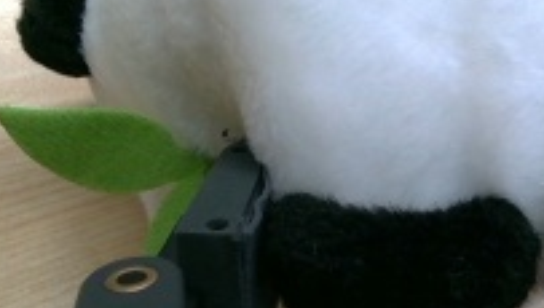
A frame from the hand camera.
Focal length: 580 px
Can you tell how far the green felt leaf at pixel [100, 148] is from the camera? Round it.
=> 12 centimetres
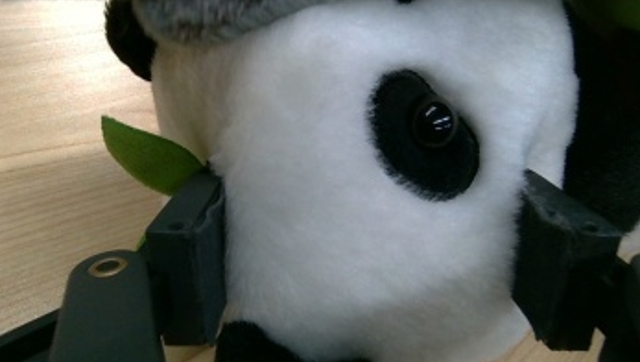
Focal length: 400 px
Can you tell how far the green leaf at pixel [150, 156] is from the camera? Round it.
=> 9 centimetres
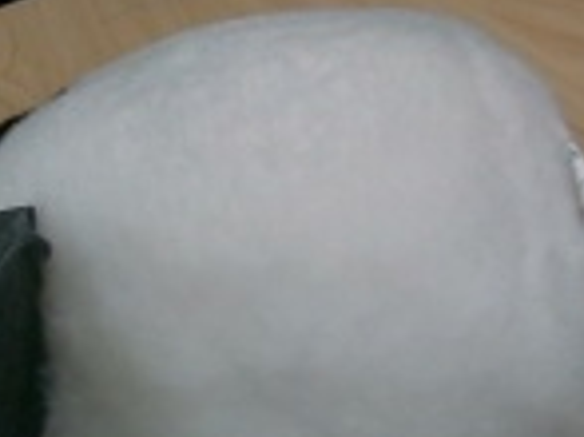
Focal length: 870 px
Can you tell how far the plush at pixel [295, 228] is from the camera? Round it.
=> 8 centimetres
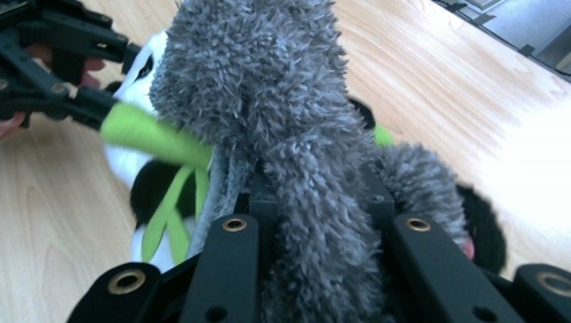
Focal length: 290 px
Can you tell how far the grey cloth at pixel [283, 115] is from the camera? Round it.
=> 8 centimetres
